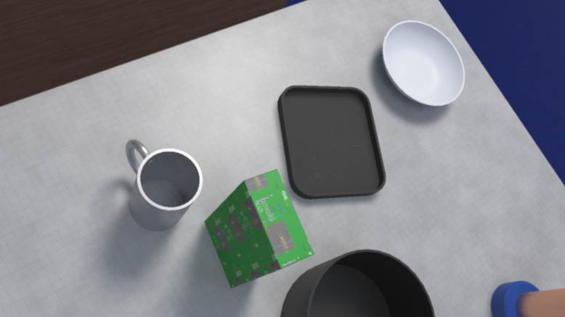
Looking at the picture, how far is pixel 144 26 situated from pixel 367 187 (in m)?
0.607

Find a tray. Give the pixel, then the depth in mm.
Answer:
(330, 142), 754 mm

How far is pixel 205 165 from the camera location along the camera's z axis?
67.8 cm

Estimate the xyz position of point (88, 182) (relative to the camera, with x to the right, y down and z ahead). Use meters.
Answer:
(-0.238, 0.029, 0.618)

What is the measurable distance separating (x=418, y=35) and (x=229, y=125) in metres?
0.388

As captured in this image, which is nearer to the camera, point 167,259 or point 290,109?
point 167,259

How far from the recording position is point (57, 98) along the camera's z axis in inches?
25.12

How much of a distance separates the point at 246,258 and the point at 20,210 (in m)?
0.269

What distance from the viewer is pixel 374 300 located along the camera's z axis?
0.693m

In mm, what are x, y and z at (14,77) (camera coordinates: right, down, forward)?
(-513, -155, 966)

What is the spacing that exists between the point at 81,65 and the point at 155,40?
0.171 metres

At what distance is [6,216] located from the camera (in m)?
0.574

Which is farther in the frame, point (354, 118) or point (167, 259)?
point (354, 118)

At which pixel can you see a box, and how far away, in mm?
[257,230], 495 mm

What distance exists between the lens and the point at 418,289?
2.065ft

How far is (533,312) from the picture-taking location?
70.3 centimetres

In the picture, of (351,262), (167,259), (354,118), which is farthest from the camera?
(354,118)

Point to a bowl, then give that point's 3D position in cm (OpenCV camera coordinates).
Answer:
(423, 63), at (24.4, -16.6, 87.3)

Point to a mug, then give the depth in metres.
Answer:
(162, 186), 0.644 metres

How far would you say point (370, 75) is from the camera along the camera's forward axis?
82.8 cm

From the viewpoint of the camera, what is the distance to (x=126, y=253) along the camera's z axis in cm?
60.6
